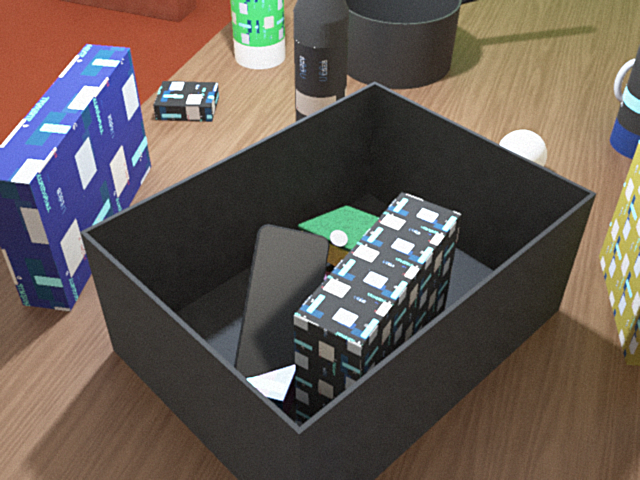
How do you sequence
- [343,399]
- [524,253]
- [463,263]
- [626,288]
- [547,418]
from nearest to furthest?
[343,399] → [524,253] → [547,418] → [626,288] → [463,263]

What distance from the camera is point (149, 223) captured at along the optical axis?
73.6cm

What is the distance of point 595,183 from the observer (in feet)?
3.354

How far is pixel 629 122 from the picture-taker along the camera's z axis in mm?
1041

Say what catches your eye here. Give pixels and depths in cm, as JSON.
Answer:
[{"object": "box", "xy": [373, 300], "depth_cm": 62.5}]

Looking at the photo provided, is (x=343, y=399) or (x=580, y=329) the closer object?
(x=343, y=399)

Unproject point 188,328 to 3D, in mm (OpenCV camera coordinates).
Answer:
(-106, 72, 597)

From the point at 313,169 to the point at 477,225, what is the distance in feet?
0.674

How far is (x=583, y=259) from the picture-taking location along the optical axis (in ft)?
2.979

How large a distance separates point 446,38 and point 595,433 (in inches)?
27.15

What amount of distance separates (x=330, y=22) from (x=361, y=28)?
19.7 centimetres

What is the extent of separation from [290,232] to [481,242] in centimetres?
25.5

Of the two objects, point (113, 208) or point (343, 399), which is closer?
point (343, 399)

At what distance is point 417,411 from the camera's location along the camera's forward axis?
2.216 ft

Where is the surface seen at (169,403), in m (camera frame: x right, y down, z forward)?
(-0.149, 0.162, 0.733)

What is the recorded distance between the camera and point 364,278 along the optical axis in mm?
645

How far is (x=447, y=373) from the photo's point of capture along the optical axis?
68.2 centimetres

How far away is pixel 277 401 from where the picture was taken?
0.702 metres
